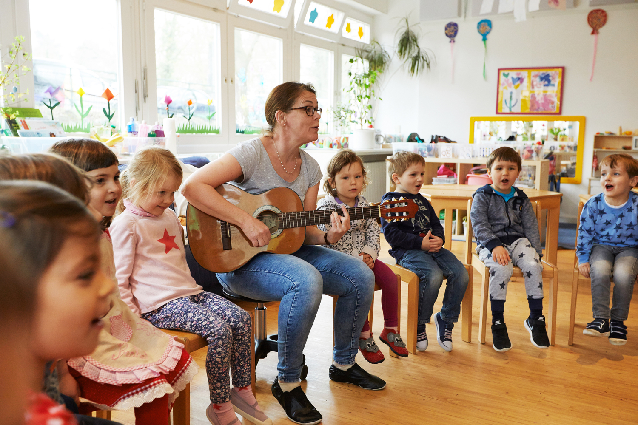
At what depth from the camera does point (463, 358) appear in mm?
2180

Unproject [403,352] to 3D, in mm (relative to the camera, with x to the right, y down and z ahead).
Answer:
(354, 587, 2090)

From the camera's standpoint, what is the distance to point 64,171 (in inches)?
30.9

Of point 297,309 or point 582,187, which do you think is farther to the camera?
point 582,187

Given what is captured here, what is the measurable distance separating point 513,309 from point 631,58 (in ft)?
13.7

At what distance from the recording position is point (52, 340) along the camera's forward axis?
1.69 ft

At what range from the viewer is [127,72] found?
135 inches

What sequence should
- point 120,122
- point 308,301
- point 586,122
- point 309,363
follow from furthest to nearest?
point 586,122
point 120,122
point 309,363
point 308,301

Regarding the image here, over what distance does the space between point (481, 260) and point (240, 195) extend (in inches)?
49.6

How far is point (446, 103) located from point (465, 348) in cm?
464

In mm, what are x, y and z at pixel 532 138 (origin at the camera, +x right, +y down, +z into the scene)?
(2600, -898, 6055)

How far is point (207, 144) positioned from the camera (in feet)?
13.6

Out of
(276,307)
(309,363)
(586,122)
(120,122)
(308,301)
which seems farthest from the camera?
(586,122)

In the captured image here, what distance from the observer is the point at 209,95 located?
13.7 feet

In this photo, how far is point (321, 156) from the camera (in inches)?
191

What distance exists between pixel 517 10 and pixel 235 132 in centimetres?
364

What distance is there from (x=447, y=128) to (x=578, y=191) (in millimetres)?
1729

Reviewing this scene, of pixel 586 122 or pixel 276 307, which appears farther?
pixel 586 122

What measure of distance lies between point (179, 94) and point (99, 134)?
976mm

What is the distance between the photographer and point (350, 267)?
5.88 feet

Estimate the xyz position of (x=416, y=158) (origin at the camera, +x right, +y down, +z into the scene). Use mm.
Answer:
(450, -249, 2305)

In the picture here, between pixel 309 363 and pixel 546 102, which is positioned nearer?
pixel 309 363

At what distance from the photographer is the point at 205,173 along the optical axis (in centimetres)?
173
